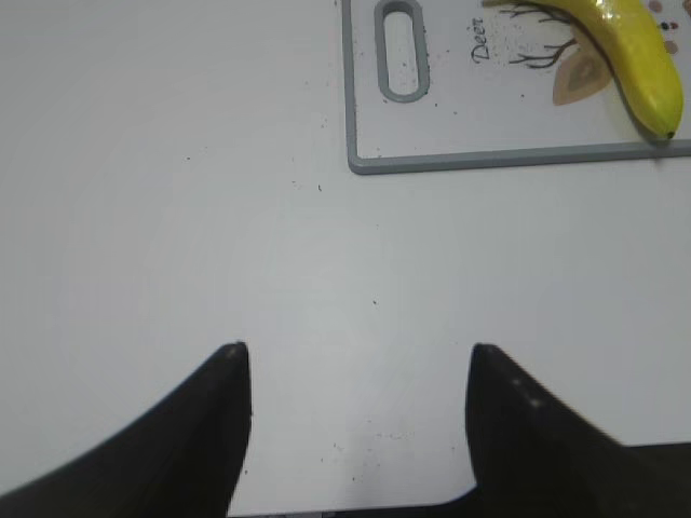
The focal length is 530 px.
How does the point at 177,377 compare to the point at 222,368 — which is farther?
the point at 177,377

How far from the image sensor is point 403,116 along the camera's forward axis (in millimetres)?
410

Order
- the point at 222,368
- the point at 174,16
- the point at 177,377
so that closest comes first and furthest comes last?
the point at 222,368 < the point at 177,377 < the point at 174,16

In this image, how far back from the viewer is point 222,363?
104mm

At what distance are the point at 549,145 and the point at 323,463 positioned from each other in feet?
0.886

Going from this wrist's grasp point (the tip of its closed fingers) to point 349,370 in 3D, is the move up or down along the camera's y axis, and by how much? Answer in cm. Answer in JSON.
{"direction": "down", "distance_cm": 5.0}

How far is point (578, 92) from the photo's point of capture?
40.8 cm

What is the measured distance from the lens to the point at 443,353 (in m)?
0.341

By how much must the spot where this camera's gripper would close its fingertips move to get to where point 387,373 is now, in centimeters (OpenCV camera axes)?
(2.2, 5.1, 21.8)

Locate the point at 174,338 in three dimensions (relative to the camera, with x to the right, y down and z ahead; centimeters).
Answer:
(-11.7, 6.4, 35.6)

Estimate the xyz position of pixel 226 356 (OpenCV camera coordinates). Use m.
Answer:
(-0.025, 0.023, 0.107)

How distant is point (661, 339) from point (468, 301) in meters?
0.120

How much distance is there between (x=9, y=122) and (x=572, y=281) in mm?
452

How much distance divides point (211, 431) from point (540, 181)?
0.347m

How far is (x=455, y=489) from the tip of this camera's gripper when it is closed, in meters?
0.228

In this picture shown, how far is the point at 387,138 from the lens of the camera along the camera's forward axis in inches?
15.83

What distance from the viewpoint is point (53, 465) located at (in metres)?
0.329

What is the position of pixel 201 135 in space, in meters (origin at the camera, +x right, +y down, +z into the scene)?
(-0.117, -0.085, 0.421)

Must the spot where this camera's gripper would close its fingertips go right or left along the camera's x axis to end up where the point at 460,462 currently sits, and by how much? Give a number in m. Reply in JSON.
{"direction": "right", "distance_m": 0.064}

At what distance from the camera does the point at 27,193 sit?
1.342 feet

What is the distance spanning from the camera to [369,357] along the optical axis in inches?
13.50

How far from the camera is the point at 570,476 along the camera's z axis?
0.071 m

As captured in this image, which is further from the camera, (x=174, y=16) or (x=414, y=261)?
(x=174, y=16)

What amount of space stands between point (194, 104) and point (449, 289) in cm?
25.3

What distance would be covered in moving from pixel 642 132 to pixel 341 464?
31.4cm

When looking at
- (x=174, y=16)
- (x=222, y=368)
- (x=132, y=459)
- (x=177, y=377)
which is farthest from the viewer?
(x=174, y=16)
